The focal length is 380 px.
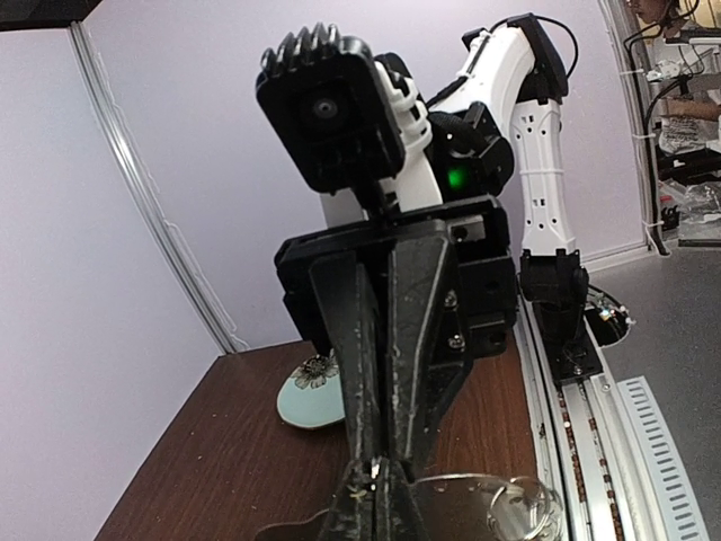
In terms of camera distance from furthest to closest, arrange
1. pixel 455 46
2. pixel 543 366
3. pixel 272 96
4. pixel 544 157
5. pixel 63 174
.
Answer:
pixel 63 174
pixel 455 46
pixel 543 366
pixel 544 157
pixel 272 96

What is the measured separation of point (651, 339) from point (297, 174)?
0.667 m

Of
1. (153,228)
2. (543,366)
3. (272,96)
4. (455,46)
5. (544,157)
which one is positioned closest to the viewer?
(272,96)

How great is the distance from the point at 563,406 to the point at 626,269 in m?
0.326

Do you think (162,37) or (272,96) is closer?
(272,96)

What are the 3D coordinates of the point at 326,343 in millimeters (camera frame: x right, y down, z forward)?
(-22, 29, 181)

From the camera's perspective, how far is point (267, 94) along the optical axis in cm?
9.6

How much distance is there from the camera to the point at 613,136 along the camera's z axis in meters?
0.545

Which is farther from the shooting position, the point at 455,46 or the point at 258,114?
the point at 258,114

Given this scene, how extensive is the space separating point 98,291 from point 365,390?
76.1cm

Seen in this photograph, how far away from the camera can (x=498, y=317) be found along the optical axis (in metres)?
0.157

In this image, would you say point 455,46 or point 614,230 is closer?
point 455,46

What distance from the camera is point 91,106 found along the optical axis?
66.3cm

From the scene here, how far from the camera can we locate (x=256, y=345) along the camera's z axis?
94.9 cm

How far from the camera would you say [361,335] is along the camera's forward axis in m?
0.118

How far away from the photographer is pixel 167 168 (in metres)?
0.751

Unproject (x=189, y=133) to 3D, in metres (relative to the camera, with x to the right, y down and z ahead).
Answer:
(-0.386, -0.316, 0.701)

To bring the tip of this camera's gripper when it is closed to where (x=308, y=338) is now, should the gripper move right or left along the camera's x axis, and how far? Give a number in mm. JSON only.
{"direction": "left", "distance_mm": 31}

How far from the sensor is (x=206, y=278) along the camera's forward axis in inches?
34.48

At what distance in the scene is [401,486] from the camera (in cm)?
7.7

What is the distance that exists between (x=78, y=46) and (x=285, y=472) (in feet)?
3.346

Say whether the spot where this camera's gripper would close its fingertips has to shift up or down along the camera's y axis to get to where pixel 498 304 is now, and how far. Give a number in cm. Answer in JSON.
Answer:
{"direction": "up", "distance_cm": 4.3}

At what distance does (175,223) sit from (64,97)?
41.9cm

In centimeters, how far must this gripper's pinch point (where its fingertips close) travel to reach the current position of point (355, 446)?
1.0

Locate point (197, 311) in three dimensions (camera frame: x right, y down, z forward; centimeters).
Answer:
(-43.8, 7.4, 88.7)

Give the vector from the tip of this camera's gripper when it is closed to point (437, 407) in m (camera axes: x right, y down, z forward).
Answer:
(0.022, -0.009, 0.033)

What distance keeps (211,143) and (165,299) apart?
0.372 metres
